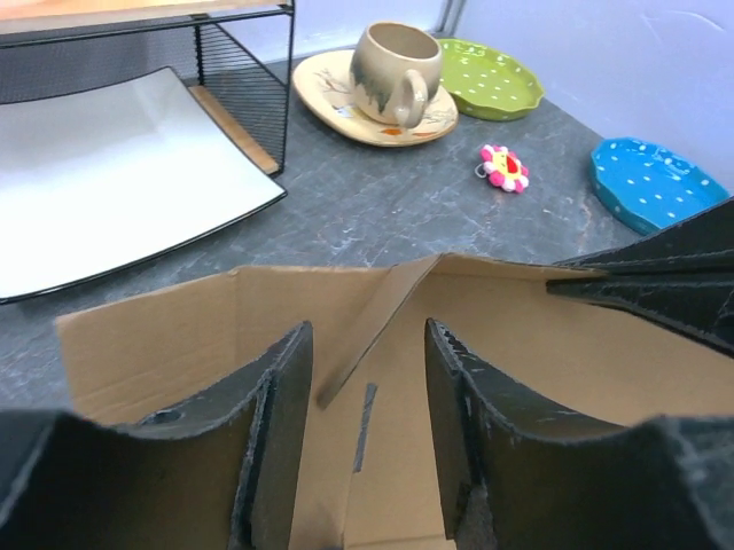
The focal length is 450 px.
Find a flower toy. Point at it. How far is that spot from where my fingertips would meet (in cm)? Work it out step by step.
Where the fingertips would meet: pixel (368, 332), depth ~ 14.9 cm
Flower toy: pixel (502, 169), depth ~ 51.0 cm
Ahead = object depth - fingertip depth = 51.0 - 14.9 = 36.1 cm
Right of the fingertips ~ 14.9 cm
Down from the fingertips ~ -14.1 cm
Distance = sqrt(ahead**2 + right**2 + down**2) = sqrt(36.1**2 + 14.9**2 + (-14.1)**2) = 41.5 cm
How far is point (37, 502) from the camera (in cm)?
3.4
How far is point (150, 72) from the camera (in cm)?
47.0
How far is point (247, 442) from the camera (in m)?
0.076
